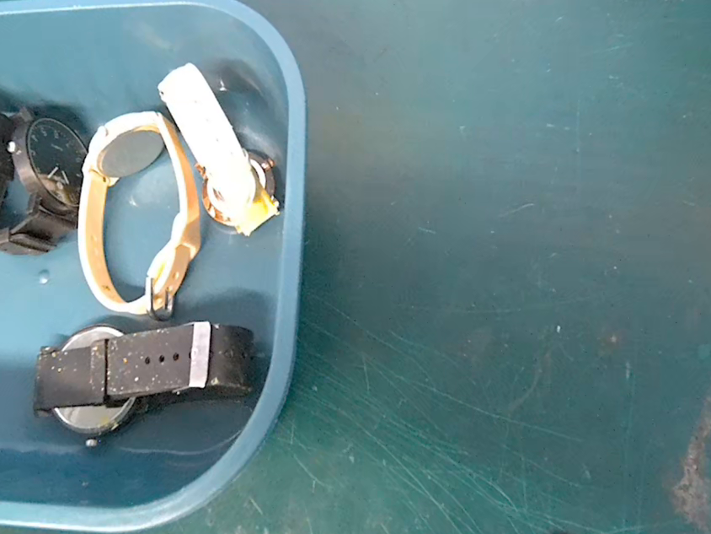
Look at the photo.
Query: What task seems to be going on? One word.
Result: Sorting
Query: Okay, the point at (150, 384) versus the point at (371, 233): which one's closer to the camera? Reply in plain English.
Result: Measured from the camera, the closer of the point at (150, 384) and the point at (371, 233) is the point at (150, 384).
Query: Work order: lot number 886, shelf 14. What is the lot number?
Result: The lot number is 886.
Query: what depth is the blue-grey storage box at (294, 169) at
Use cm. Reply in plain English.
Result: The blue-grey storage box at (294, 169) has a depth from the camera of 17.7 centimeters.
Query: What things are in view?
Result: Several wristwatches with dark and pale straps, a blue bin, and a scratched green surface.
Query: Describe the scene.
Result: A blue plastic bin with rounded corners holds several watches, some with dark straps and some with pale ones. It sits at the left on a dark green, scratched surface. The right side of the surface is empty apart from scuffs and a worn brownish patch.
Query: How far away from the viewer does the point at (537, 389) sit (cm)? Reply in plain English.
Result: By my estimate, the point at (537, 389) is 21.9 centimeters from the camera.
